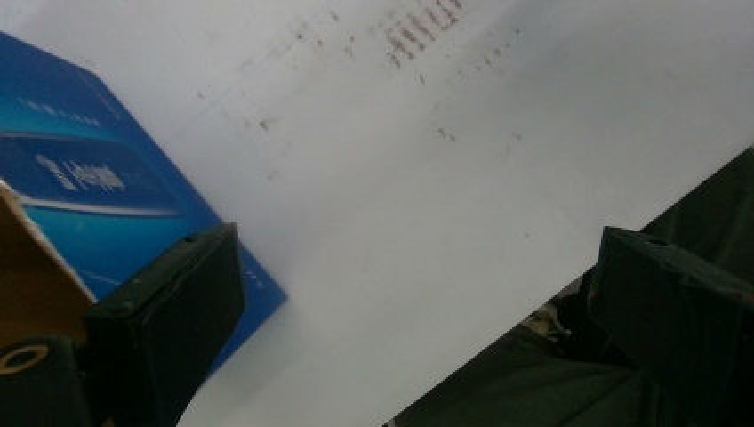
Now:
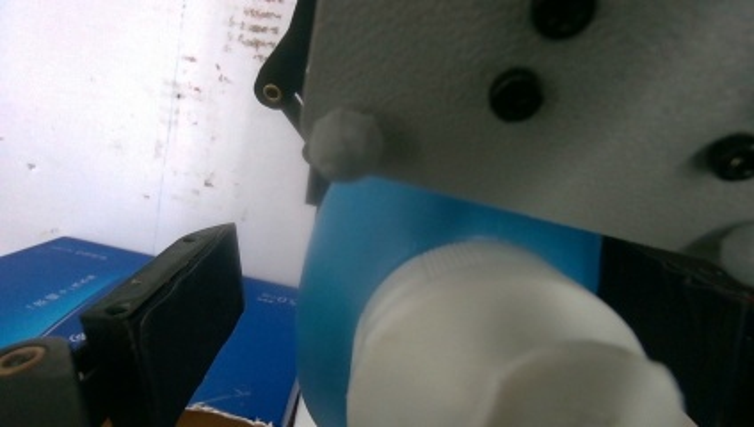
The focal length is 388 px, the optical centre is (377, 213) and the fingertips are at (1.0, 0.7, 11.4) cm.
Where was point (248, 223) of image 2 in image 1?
[272, 183]
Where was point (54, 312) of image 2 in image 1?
[43, 123]
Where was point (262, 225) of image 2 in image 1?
[282, 195]
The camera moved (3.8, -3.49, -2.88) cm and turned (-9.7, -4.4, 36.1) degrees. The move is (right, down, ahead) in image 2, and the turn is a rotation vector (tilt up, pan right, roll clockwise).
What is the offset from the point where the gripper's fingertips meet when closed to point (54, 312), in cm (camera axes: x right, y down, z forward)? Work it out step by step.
Same point in image 1: (43, 123)
Lens distortion: small
With the camera's turn undone = (43, 123) rotated by (9.7, 4.4, -36.1) degrees = (80, 262)
Parallax in y = 262 - 312 = -50 px
Pixels from centre = 262 - 213 = 49 px
Depth = (focal length * move down - pixels from centre * move ahead) / parallax = (388 * (-3.49) - 49 * (-2.88)) / (-50) = (-1354.12 - (-141.12)) / (-50) = -1213 / (-50) = 24.3 cm
Right of the camera: about -20.5 cm
Down from the camera: about 6.2 cm
Offset = (right, down, depth) - fingertips = (-20.5, 6.2, 24.3) - (1.0, 0.7, 11.4) = (-21.5, 5.5, 12.9) cm
Would closing now pinch that exact spot? no
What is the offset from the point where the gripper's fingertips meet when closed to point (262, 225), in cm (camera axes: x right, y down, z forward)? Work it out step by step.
Same point in image 1: (282, 195)
Lens distortion: small
With the camera's turn undone = (282, 195) rotated by (9.7, 4.4, -36.1) degrees = (298, 184)
Parallax in y = 184 - 225 = -41 px
Pixels from centre = 184 - 213 = -29 px
Depth = (focal length * move down - pixels from centre * move ahead) / parallax = (388 * (-3.49) - (-29) * (-2.88)) / (-41) = (-1354.12 - 83.52) / (-41) = -1437.64 / (-41) = 35.1 cm
Right of the camera = (x - centre x) * depth / focal length = (262 - 377) * 35.1 / 388 = -10.4 cm
Down from the camera = (y - centre y) * depth / focal length = (225 - 213) * 35.1 / 388 = 1.1 cm
Offset = (right, down, depth) - fingertips = (-10.4, 1.1, 35.1) - (1.0, 0.7, 11.4) = (-11.4, 0.4, 23.7) cm
Would closing now pinch that exact spot? no
